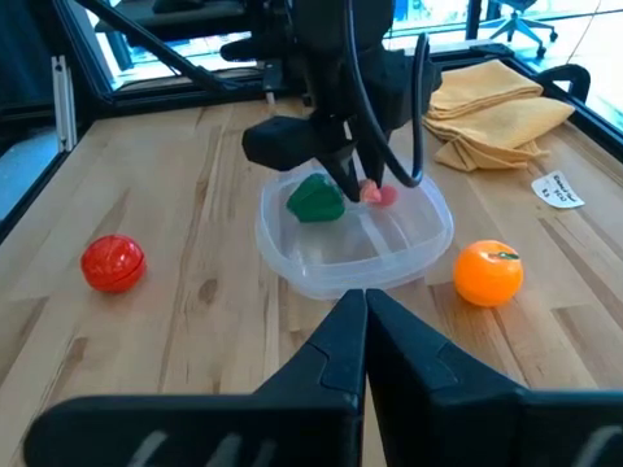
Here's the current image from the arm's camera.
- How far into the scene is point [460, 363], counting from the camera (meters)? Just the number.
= 0.066
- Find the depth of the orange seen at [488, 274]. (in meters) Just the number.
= 0.320
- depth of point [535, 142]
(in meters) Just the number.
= 0.526
